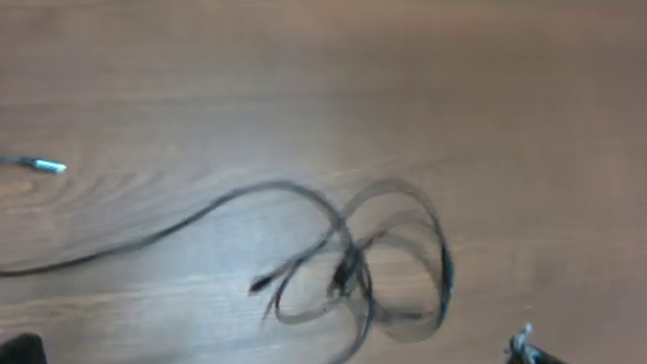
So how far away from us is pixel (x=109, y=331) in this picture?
44.7 cm
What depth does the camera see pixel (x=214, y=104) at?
55.7 cm
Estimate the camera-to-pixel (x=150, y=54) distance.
54.8 cm
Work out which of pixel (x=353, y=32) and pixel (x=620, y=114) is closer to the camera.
pixel (x=353, y=32)
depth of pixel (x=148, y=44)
55.1 cm
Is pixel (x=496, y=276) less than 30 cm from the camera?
no
